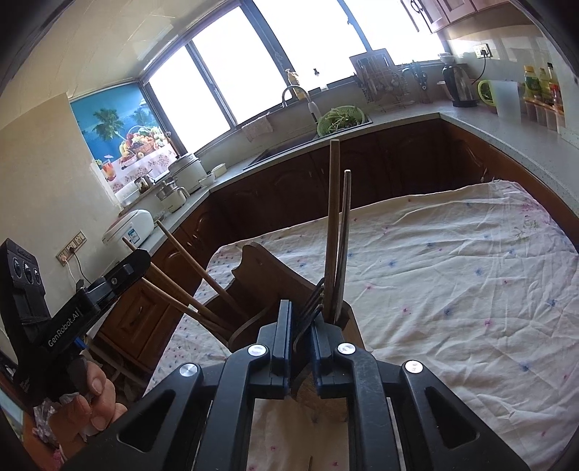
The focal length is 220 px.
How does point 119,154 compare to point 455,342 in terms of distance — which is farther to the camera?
point 119,154

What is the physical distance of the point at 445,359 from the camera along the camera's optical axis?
18.0 centimetres

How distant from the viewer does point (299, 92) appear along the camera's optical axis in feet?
4.259

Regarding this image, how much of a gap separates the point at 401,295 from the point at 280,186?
1077 millimetres

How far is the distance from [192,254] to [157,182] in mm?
881

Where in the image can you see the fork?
(311, 308)

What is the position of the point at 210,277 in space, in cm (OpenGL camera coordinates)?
(-8.7, -3.0, -21.9)

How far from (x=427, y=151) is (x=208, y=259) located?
1362 mm

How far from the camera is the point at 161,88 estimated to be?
5.067 ft

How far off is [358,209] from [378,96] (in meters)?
1.133

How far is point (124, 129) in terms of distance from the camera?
4.404 ft

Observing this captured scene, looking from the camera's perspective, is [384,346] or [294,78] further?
[294,78]

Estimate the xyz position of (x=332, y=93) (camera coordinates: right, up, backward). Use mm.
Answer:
(265, 1074, -1261)

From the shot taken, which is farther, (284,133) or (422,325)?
(284,133)

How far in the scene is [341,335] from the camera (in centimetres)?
9.4

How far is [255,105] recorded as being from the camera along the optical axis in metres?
1.610

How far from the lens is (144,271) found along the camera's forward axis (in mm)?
149

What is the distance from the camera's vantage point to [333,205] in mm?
107
